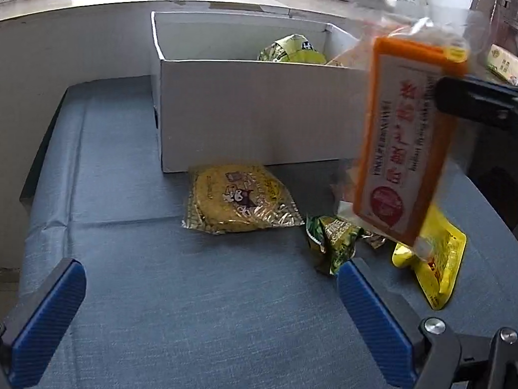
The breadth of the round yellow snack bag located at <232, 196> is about 9.1 cm.
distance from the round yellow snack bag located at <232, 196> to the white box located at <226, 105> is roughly 8.0 cm
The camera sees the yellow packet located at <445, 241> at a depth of 25.4 cm.
